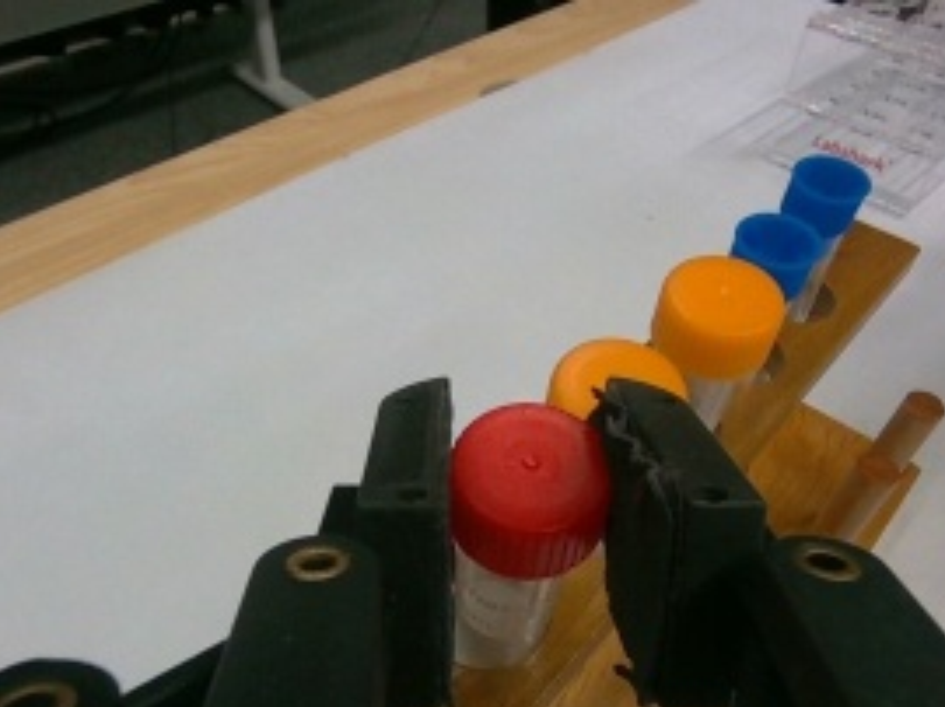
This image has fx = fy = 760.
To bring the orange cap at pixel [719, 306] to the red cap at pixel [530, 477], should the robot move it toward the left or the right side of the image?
Left.
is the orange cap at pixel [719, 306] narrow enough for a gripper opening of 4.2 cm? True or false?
True.
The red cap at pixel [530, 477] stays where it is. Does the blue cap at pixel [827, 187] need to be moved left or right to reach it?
Left.
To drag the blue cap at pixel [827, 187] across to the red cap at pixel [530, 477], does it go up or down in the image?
Down.
